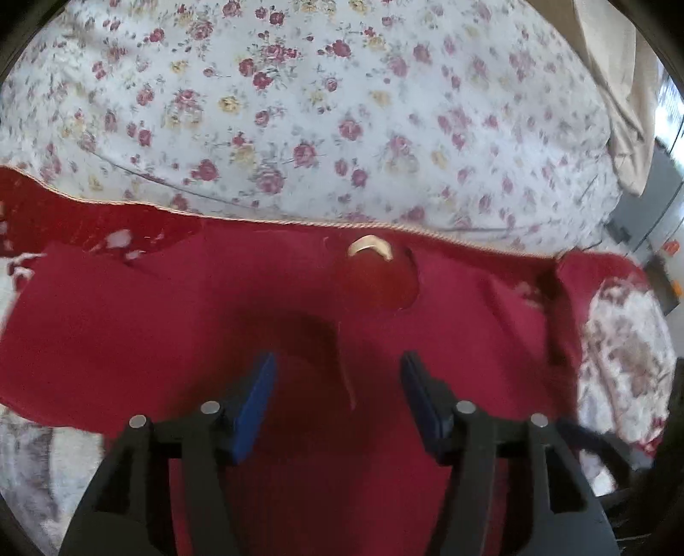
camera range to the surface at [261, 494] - 10 cm
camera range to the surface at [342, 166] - 27 cm
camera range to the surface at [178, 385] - 12 cm
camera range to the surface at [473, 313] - 23 cm
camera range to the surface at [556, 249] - 41 cm
